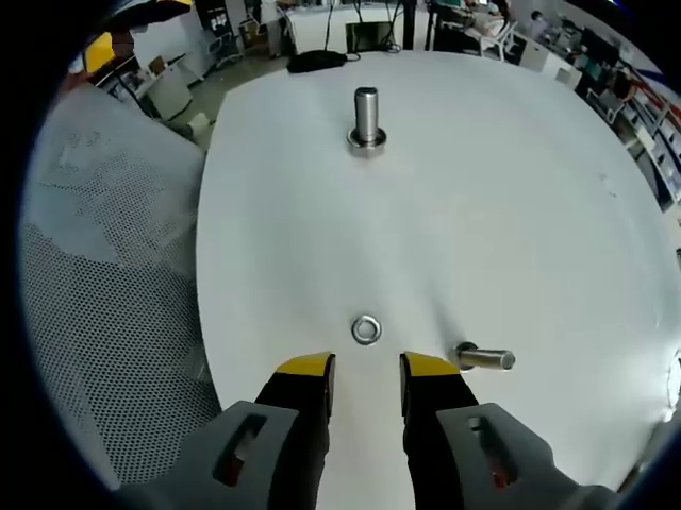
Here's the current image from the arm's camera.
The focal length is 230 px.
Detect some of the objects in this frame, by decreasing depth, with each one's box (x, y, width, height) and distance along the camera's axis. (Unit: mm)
silver metal bolt: [347, 87, 39, 71]; 183 mm
silver metal ring: [351, 314, 31, 31]; 145 mm
silver metal bolt: [453, 342, 63, 29]; 110 mm

